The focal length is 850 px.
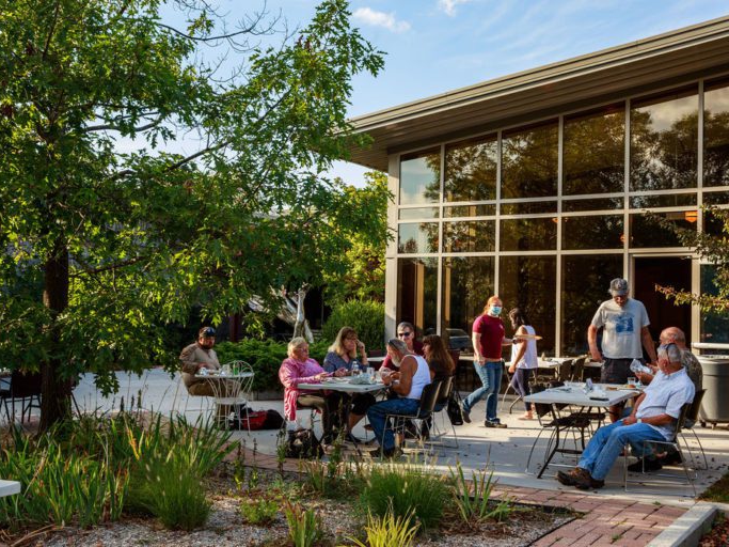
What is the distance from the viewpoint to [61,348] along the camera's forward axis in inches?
277

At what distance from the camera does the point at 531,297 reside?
14.1m

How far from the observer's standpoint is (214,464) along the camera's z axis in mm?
6669

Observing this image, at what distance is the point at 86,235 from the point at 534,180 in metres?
8.60

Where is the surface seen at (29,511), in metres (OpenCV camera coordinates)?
(-2.19, 1.55, 5.57)

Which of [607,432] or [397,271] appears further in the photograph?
[397,271]

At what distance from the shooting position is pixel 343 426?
8939 mm

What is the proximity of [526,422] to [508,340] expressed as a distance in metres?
1.31

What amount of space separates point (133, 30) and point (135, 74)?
60cm

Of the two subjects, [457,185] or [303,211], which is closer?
[303,211]

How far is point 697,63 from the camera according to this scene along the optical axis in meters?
12.3

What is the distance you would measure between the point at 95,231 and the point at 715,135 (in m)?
9.13

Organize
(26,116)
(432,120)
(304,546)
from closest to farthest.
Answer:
(304,546), (26,116), (432,120)

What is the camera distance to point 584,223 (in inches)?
536

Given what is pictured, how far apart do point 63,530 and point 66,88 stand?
345cm

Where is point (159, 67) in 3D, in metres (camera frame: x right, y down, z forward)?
(-1.71, -1.71, 7.09)

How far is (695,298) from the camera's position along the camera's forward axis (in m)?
9.34

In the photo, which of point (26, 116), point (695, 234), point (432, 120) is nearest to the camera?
point (26, 116)

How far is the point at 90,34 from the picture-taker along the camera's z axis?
724cm

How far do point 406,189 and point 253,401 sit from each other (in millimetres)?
5005

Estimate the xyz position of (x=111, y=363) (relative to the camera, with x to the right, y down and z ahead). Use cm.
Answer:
(-208, 74, 699)

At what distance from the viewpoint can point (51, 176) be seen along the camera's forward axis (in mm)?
6732

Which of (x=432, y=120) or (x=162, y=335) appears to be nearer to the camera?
(x=162, y=335)
